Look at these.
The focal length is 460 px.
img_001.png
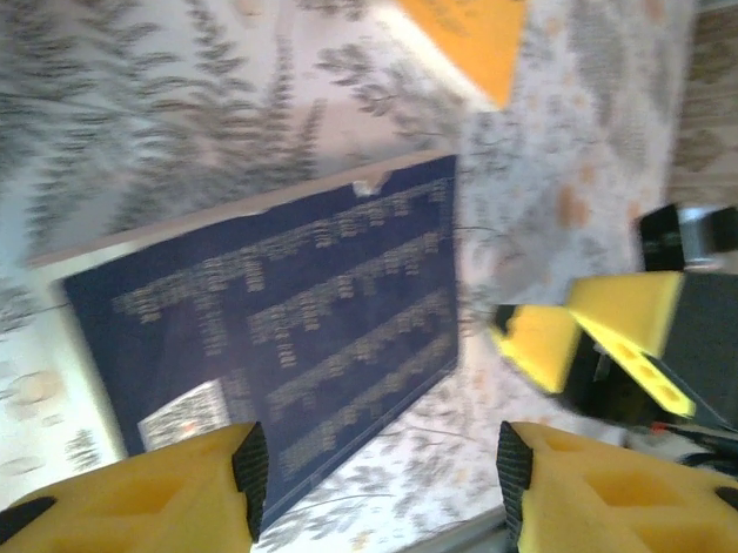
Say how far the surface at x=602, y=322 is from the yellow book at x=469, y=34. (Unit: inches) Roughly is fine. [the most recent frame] 6 inches
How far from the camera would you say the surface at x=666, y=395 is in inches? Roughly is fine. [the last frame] 7 inches
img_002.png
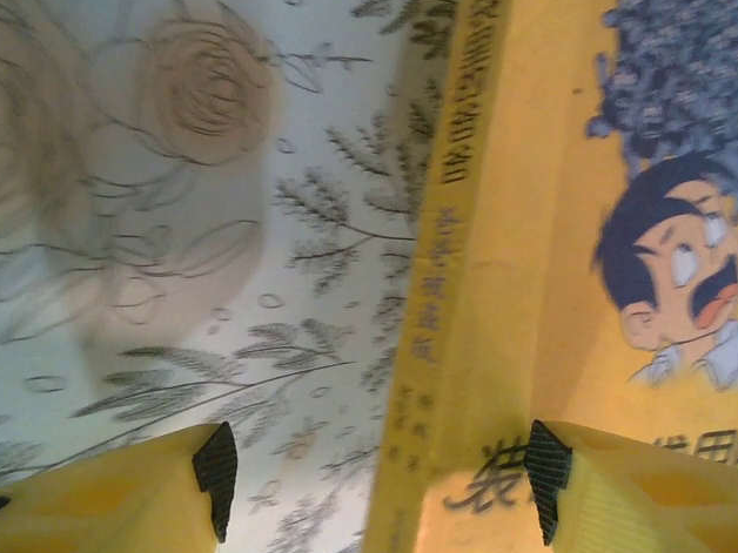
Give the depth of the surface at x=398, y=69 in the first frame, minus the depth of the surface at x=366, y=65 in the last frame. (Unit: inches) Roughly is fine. 4 inches
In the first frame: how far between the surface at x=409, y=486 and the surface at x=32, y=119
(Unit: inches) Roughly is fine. 10 inches
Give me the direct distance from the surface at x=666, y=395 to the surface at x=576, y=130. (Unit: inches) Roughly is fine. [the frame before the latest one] 11 inches
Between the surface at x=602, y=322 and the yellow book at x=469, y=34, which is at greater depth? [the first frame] The yellow book at x=469, y=34
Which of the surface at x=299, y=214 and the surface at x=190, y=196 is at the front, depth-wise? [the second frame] The surface at x=190, y=196
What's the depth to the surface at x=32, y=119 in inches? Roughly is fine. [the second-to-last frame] 5 inches
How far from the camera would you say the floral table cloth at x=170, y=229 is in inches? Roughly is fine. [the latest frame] 4 inches
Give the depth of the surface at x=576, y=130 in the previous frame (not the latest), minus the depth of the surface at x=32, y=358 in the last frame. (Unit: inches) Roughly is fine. 12 inches
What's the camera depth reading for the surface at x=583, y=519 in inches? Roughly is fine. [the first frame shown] 2 inches
